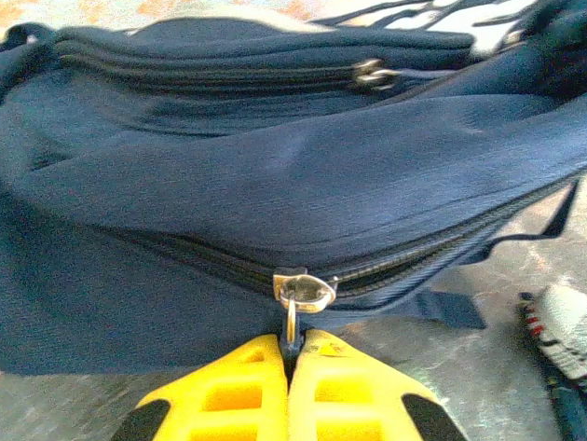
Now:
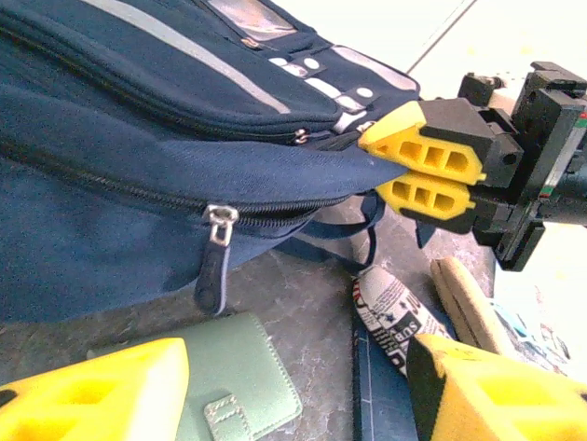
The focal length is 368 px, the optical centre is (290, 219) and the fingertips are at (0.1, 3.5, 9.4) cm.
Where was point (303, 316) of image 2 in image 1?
[469, 358]
